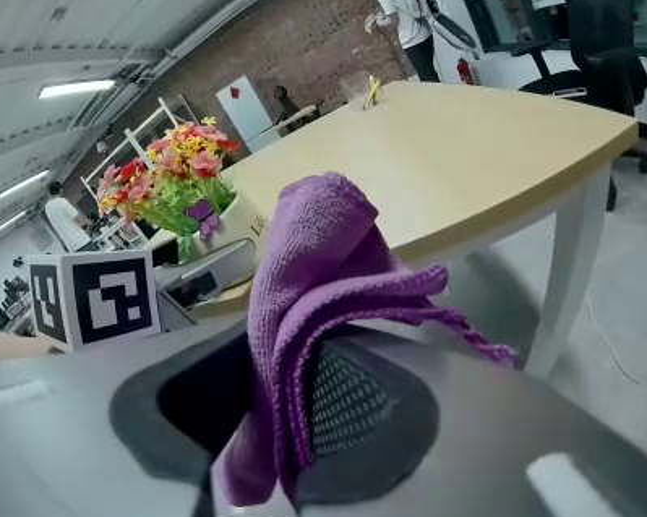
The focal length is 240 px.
depth reading for pixel (x=148, y=93): 3.20 metres
pixel (x=172, y=219) or pixel (x=229, y=76) farther away: pixel (x=229, y=76)
estimated 3D distance, pixel (x=318, y=33) to pixel (x=148, y=93): 3.43 metres
estimated depth of pixel (x=213, y=39): 2.72 metres
depth to pixel (x=263, y=12): 2.50 metres
pixel (x=318, y=33) vs pixel (x=295, y=376) nearer: pixel (x=295, y=376)
